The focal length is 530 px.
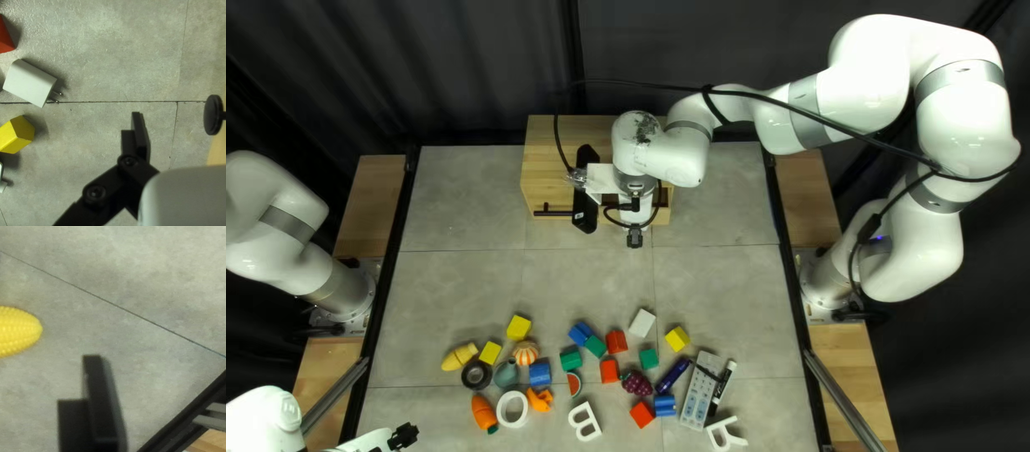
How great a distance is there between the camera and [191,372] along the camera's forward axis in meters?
0.438

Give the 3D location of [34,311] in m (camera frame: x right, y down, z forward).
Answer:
(-0.058, -0.020, 0.392)

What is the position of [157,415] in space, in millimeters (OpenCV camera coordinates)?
(39, 68, 472)

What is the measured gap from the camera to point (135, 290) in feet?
1.256

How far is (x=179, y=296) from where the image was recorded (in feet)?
1.274

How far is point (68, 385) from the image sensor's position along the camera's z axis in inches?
17.51

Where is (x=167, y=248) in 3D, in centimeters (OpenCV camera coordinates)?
(3.5, -6.0, 36.2)

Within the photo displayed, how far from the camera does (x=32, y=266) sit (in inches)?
14.42

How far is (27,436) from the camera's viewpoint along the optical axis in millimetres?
488

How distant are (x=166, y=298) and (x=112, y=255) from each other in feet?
0.177

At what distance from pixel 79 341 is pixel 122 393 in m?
0.070

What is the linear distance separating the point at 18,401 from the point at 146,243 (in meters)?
0.185

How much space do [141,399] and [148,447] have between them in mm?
65

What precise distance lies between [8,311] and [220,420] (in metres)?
0.184

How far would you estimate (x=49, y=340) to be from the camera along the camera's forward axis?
0.411 meters

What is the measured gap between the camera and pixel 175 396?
45.6 cm

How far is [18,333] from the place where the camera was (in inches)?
14.49
